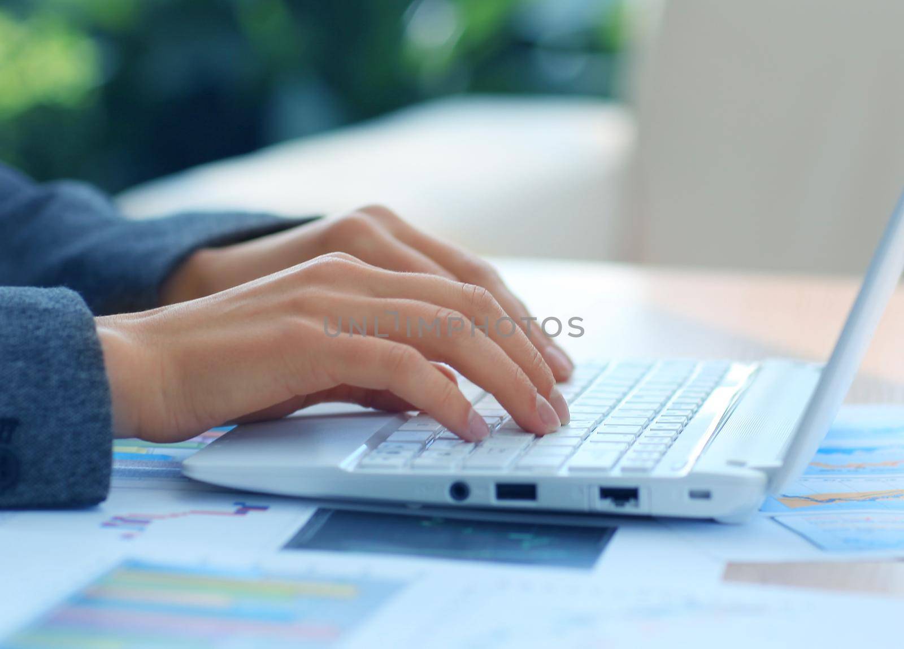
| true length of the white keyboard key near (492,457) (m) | 0.019 |
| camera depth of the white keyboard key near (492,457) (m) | 0.509 |
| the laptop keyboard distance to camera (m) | 0.530 |
